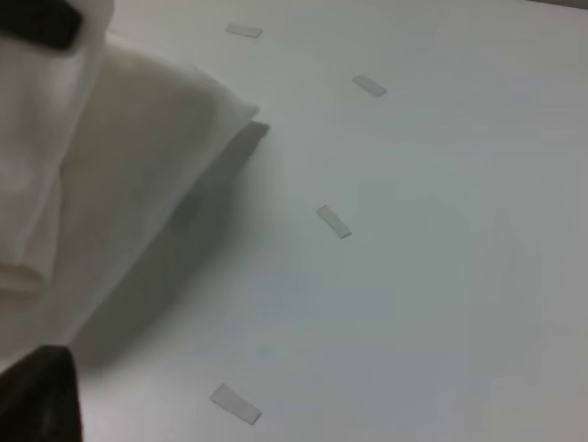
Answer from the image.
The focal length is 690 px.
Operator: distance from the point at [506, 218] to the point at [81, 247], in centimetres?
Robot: 26.8 centimetres
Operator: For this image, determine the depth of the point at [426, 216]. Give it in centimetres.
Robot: 45.3 centimetres
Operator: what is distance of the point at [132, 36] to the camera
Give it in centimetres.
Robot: 59.0 centimetres
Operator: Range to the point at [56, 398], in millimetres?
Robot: 110 millimetres
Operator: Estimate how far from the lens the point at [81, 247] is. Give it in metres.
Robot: 0.418 metres
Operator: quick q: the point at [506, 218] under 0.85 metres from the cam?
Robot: yes
